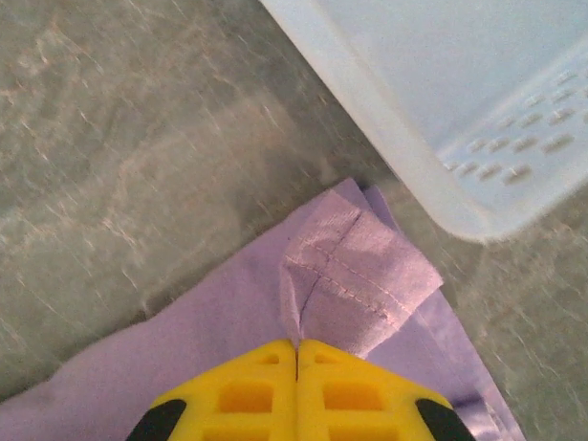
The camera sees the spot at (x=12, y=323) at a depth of 7 inches.
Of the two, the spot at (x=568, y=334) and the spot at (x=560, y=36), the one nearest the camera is the spot at (x=560, y=36).
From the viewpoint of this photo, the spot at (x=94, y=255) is 7 inches away.
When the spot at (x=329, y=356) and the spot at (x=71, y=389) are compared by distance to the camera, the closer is the spot at (x=329, y=356).
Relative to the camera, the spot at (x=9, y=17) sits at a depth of 7 inches.
